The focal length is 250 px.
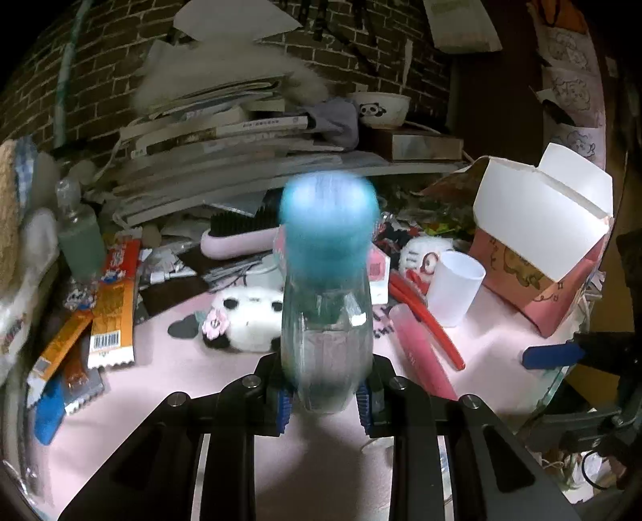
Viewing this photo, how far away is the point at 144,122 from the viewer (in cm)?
23.7

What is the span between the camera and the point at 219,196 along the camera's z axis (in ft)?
0.80

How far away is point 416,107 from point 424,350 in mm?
809

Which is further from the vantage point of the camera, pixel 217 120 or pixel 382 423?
pixel 217 120

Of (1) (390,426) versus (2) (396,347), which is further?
(2) (396,347)

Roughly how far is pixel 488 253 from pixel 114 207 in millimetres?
451

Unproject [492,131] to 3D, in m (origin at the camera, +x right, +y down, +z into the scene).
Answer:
(0.521, -0.430, 0.517)

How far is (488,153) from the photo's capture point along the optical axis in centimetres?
55.8

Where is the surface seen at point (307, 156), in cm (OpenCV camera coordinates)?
(-1.6, -14.8, 28.8)

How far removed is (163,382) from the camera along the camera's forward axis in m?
0.12

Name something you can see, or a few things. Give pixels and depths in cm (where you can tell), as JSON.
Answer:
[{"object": "panda plush", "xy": [245, 321], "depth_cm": 14.1}, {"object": "blue cap", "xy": [329, 209], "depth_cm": 6.1}, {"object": "clear glass bottle", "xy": [326, 321]}]

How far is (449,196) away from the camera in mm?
287

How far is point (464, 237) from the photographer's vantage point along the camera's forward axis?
33.1 centimetres

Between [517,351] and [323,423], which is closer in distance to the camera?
[323,423]

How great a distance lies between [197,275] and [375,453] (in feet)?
0.68

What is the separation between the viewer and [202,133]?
0.877 feet

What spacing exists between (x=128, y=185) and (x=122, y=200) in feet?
0.09

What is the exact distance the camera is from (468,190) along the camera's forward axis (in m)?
0.27
